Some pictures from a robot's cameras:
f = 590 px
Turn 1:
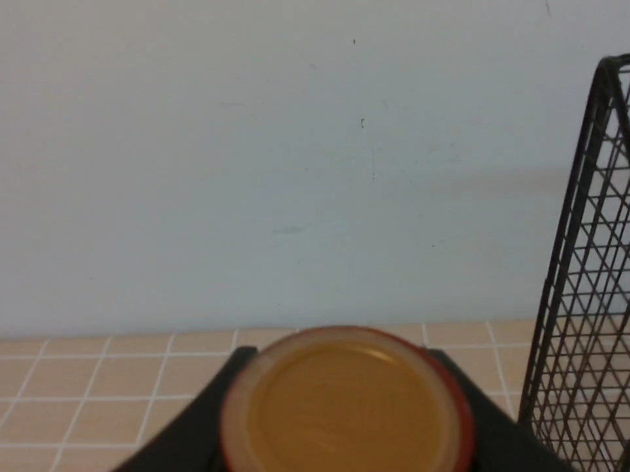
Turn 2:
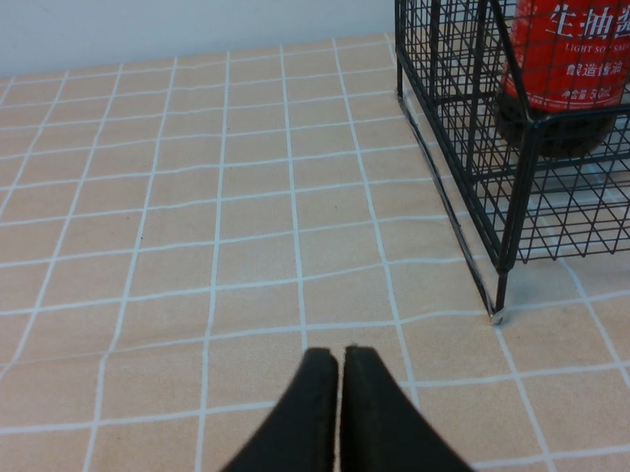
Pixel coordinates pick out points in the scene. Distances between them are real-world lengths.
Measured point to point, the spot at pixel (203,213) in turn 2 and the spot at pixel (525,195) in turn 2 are 21 cm apart.
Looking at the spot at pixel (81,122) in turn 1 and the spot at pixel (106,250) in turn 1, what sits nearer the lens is the spot at pixel (81,122) in turn 1.
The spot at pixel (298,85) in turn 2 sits 49 cm from the camera.
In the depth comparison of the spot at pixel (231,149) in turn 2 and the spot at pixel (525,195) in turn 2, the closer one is the spot at pixel (525,195) in turn 2.
